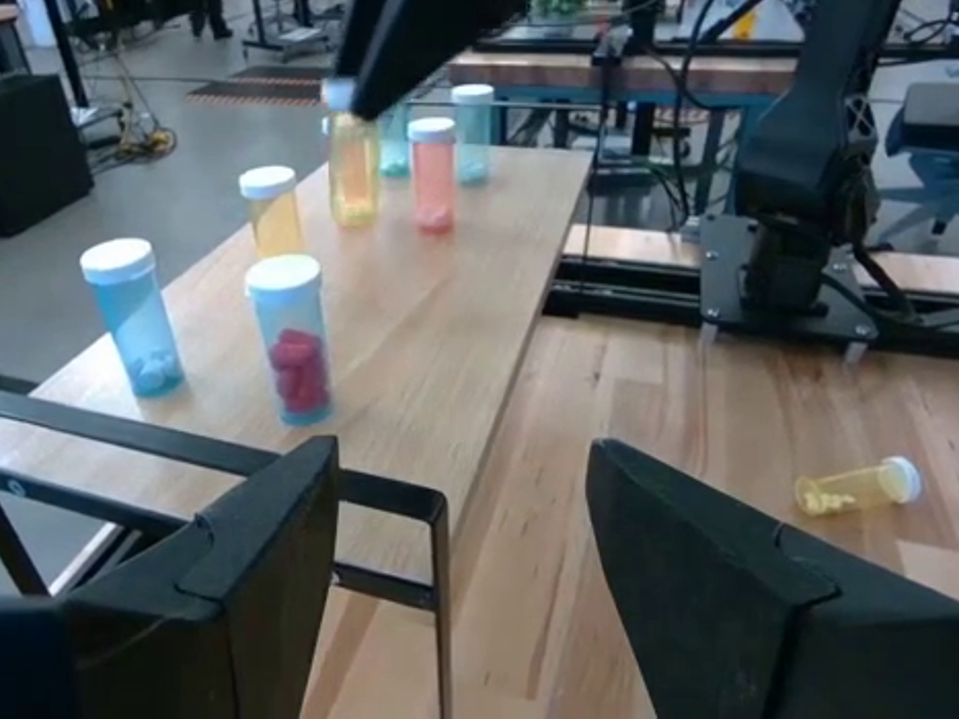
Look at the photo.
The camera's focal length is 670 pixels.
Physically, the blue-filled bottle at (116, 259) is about 65 millimetres in length.
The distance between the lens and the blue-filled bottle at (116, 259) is 246 millimetres.
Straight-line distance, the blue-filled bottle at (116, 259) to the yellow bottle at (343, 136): 179 millimetres.
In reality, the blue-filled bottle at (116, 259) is 22 millimetres wide.
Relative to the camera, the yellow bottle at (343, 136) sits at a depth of 383 millimetres.
